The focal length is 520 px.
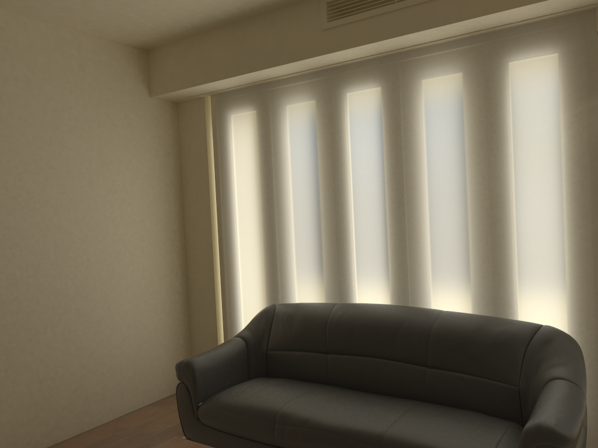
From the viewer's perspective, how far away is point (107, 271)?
160 inches

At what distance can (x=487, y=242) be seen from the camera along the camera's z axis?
3.20m

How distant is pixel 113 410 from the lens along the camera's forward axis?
407cm

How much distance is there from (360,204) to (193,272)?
5.94 feet

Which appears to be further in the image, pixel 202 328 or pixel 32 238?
pixel 202 328

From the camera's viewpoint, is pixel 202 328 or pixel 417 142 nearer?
pixel 417 142

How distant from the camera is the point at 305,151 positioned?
3.92 metres

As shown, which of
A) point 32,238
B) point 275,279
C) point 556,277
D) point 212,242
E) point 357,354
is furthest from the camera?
point 212,242

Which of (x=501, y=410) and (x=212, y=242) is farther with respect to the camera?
(x=212, y=242)

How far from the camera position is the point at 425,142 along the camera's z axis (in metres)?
3.39

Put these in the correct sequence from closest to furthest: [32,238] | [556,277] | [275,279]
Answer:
[556,277] < [32,238] < [275,279]

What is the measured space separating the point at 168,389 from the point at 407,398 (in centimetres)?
235

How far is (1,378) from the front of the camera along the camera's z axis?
11.1 feet

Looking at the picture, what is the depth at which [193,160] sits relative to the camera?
4614 millimetres

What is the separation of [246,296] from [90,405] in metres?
1.43

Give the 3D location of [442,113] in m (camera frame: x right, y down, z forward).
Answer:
(0.92, -0.71, 3.32)

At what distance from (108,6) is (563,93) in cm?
291

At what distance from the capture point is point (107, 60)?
410cm

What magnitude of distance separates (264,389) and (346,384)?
522 mm

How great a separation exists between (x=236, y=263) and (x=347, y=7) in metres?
2.17

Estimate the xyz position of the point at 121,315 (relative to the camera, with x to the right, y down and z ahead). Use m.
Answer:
(-1.43, 0.73, 4.15)

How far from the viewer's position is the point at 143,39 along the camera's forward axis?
4.16 meters

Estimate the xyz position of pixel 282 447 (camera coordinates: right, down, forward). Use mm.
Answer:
(-93, 1245, 2887)
